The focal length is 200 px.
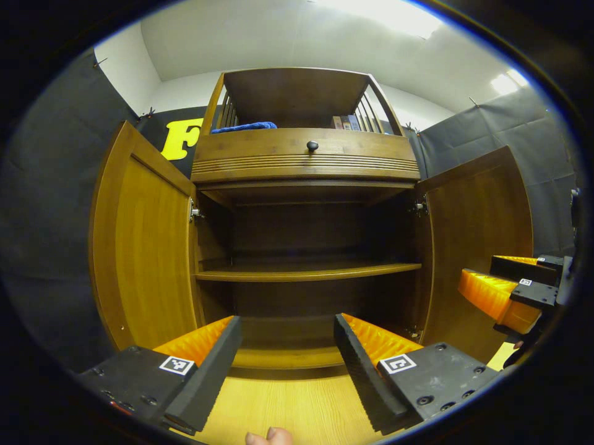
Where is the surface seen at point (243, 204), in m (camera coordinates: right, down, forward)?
(-0.205, -0.078, 0.738)

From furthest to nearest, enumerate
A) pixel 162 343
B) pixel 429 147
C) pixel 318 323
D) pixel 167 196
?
1. pixel 429 147
2. pixel 318 323
3. pixel 167 196
4. pixel 162 343

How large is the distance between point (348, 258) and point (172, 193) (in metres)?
0.658

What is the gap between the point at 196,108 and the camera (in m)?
0.907

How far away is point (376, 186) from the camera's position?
446 mm

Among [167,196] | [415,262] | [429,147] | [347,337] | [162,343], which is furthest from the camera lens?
[429,147]

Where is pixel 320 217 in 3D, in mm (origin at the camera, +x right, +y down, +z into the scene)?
(96, -24, 793)

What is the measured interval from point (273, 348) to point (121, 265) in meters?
0.513

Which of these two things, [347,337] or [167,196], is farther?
[167,196]

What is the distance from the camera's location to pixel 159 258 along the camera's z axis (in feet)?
0.798

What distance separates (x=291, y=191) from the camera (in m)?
0.520

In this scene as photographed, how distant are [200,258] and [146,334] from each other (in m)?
0.295

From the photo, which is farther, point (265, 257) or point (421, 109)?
point (421, 109)

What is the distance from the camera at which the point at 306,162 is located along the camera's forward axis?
427 mm

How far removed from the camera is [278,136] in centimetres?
43.9

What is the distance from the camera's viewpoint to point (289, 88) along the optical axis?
64.2cm

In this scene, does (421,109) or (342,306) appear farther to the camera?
(421,109)

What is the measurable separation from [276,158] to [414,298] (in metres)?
0.525

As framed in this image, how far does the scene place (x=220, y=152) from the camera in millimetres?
421

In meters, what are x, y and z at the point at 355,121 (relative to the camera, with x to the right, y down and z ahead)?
(0.251, -0.480, 0.706)

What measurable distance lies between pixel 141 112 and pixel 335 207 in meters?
1.448

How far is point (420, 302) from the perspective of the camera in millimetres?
386

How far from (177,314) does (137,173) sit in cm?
27.1
